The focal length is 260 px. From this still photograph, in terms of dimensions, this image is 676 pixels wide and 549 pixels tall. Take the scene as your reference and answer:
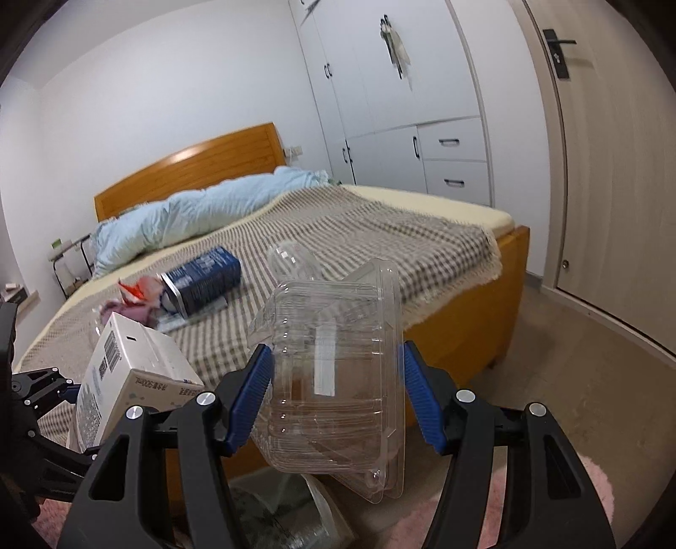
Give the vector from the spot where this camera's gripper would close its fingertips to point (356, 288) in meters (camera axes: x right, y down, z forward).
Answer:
(0.009, -0.032, 0.003)

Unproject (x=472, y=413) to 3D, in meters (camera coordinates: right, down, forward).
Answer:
(0.042, 0.041, 0.064)

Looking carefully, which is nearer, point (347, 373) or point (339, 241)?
point (347, 373)

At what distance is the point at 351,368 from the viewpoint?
0.383 feet

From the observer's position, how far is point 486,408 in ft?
0.215

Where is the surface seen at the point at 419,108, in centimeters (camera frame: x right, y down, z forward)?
(42.4, -87.1, 106.6)

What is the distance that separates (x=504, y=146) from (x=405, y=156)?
666 millimetres

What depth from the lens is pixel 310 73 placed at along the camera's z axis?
185.6 centimetres

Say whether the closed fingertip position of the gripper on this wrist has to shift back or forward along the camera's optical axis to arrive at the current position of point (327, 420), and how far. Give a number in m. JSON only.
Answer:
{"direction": "back", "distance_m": 0.021}

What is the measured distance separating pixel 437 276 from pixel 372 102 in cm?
150.2

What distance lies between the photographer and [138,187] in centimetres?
161.1

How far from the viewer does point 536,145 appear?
2.098ft

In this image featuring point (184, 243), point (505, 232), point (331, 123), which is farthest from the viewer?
point (331, 123)

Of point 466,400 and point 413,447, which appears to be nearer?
point 466,400

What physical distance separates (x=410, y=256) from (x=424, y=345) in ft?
0.485

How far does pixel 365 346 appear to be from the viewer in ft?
0.395

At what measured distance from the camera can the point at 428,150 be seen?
1.179m

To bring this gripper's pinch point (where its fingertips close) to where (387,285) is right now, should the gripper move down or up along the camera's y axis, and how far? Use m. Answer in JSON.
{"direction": "up", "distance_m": 0.033}

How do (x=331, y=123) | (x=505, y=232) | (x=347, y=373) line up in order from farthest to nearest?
(x=331, y=123)
(x=505, y=232)
(x=347, y=373)

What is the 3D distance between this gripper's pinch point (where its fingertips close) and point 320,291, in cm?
3.2

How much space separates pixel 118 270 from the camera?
1.072m

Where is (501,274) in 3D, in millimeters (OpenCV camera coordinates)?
(339, -11, 456)

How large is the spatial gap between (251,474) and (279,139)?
236.0 centimetres

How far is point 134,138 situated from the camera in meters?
1.479

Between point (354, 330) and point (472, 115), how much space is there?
1157mm

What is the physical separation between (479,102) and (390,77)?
23.69 inches

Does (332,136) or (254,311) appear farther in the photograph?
(332,136)
